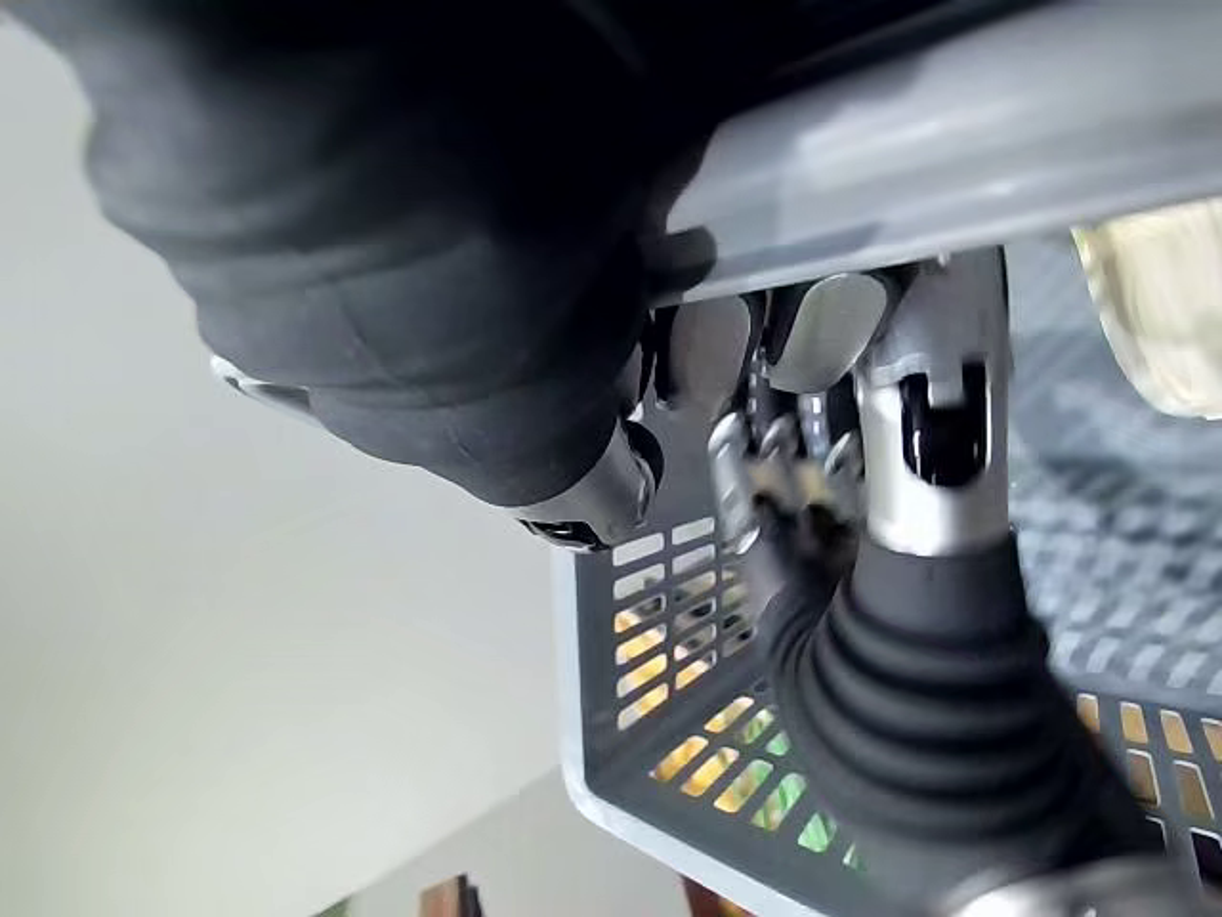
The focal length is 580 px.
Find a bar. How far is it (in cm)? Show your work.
Location: (995, 134)
Endpoints: (931, 48), (972, 245)
Span in the image = √((972 − 931)² + (245 − 48)²) = 201 px
Actual span ≈ 2.1 cm
Depth = focal length × actual span / span in the image = 580 × 2.1 / 201 = 6.1 cm
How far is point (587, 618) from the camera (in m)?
0.262
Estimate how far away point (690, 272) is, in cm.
7.8
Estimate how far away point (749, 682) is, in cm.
31.7
